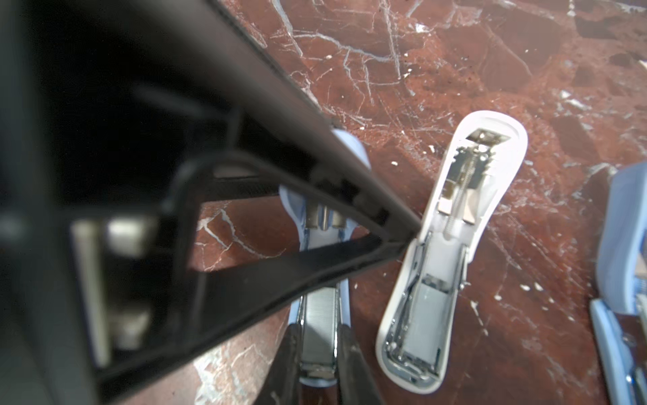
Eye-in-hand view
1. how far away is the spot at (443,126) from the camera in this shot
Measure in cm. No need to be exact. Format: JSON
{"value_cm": 15}
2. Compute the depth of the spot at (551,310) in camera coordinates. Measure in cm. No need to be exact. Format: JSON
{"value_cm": 10}
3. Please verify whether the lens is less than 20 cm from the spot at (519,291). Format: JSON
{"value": true}
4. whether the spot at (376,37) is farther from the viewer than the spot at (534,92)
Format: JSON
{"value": true}
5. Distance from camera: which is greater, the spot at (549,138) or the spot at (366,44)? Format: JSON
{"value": "spot at (366,44)"}
